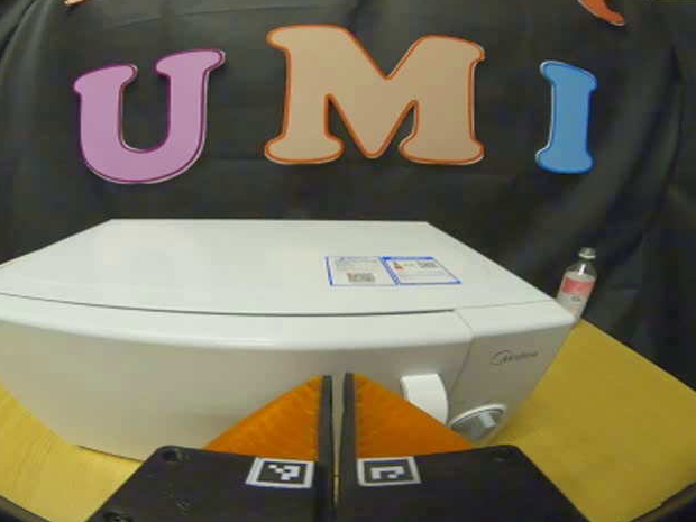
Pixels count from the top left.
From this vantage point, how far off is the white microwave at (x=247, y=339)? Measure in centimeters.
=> Roughly 14.6 cm.
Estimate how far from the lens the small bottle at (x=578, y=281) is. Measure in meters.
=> About 0.531 m from the camera.
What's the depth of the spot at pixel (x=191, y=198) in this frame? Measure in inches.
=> 21.6 in from the camera.
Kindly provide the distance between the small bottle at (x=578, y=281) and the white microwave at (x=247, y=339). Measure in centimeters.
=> My estimate is 58.9 cm.
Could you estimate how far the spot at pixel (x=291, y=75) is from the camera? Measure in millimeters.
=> About 486 mm.
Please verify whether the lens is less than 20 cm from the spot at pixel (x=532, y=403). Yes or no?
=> No
